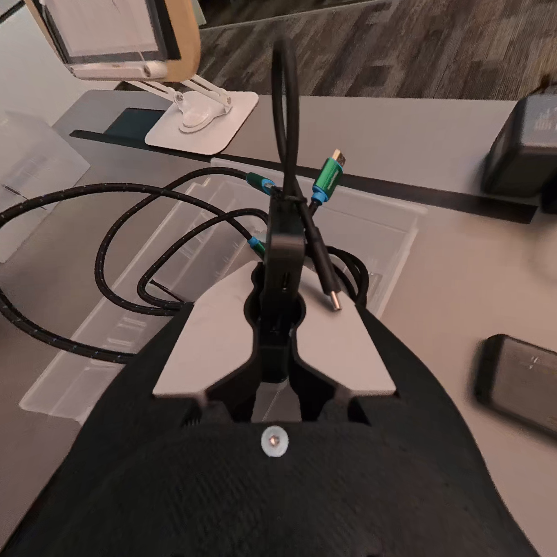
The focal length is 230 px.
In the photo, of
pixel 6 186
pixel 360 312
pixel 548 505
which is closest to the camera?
pixel 360 312

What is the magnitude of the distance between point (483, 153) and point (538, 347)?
230 mm

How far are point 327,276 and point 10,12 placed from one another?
11.431 feet

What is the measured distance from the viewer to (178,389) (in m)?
0.06

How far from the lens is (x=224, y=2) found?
2.76 meters

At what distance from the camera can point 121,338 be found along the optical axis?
234 mm

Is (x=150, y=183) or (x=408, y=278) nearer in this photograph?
(x=408, y=278)

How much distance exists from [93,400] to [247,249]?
0.759 feet

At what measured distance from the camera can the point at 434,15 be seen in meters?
1.56

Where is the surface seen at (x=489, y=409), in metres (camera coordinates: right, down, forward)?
(0.168, 0.104, 0.185)

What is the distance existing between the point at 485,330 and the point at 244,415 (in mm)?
238

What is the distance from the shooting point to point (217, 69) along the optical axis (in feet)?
7.03

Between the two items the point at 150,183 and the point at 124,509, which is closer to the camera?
the point at 124,509

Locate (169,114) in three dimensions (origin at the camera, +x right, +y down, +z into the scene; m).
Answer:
(-0.240, -0.361, 0.514)

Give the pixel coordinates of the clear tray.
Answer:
(388, 241)

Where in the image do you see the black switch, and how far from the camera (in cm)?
(283, 259), 9.0 cm

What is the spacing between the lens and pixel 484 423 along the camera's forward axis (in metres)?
0.19

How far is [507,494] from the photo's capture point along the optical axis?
168 mm

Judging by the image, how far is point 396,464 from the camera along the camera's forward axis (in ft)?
0.15
